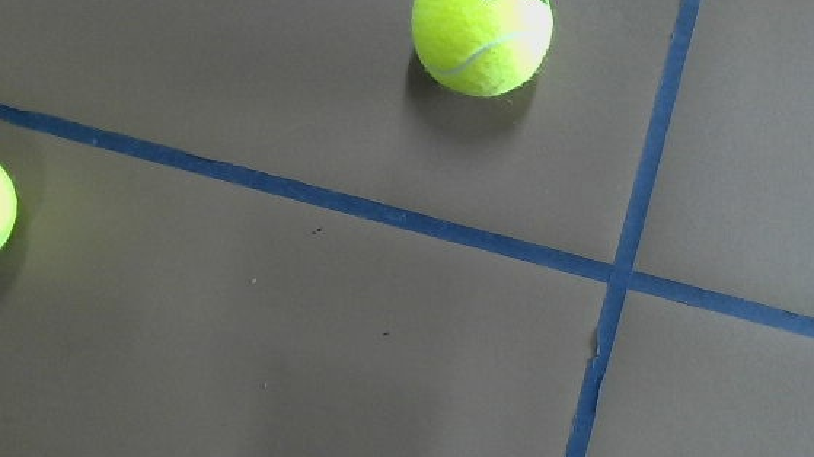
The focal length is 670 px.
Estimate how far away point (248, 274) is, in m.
0.35
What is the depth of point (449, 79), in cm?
31.9
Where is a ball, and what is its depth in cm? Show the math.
Location: (481, 12)
Edge pixels: (411, 23), (552, 23)
Span in the image = 552 - 411 = 141 px
Real span ≈ 6.6 cm
Distance from the camera = focal length * real span / span in the image = 670 * 6.6 / 141 = 31.4 cm
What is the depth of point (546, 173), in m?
0.35
